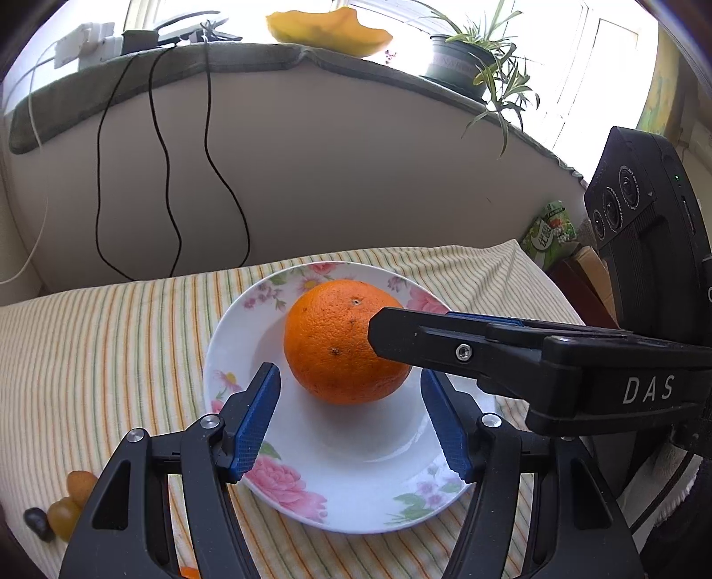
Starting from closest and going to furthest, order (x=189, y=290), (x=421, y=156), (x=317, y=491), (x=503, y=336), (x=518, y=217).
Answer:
(x=503, y=336), (x=317, y=491), (x=189, y=290), (x=421, y=156), (x=518, y=217)

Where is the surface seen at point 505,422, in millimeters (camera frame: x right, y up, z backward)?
(49, -40, -70)

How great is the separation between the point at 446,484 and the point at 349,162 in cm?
38.0

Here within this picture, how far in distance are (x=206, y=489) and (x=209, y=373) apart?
84 mm

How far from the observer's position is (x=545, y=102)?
3.581 ft

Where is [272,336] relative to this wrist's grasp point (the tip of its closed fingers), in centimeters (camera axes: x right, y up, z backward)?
(-4.9, 1.0, -3.5)

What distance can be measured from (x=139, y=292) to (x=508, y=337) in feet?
0.78

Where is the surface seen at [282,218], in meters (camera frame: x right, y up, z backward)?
(-0.102, 0.117, -0.388)

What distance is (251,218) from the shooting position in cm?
36.7

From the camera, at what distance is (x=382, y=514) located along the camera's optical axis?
0.320 feet

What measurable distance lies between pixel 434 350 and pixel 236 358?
0.358ft

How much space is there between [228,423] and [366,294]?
9.4 centimetres

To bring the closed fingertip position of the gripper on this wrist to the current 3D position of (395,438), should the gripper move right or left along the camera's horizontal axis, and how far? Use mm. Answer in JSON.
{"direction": "right", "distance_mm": 27}

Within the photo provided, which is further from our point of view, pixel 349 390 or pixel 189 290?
pixel 189 290

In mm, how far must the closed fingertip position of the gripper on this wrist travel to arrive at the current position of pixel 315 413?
45

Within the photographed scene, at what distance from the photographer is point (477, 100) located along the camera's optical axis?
1.174ft

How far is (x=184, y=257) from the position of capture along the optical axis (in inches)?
13.48

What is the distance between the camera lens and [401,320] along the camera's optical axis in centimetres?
9.6

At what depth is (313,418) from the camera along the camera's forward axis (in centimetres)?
14.8

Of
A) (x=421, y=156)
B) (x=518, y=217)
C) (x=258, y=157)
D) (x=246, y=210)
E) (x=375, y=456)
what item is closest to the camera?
(x=375, y=456)

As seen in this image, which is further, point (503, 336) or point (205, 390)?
point (205, 390)

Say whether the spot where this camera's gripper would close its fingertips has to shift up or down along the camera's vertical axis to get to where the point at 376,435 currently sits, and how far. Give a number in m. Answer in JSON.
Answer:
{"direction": "down", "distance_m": 0.049}

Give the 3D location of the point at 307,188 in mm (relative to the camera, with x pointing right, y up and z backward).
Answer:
(-61, 152, -364)

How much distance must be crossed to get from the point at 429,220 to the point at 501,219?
0.806 ft

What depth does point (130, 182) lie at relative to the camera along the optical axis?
0.22 meters

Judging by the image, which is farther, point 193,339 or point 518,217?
point 518,217

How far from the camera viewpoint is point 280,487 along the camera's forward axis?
0.322 ft
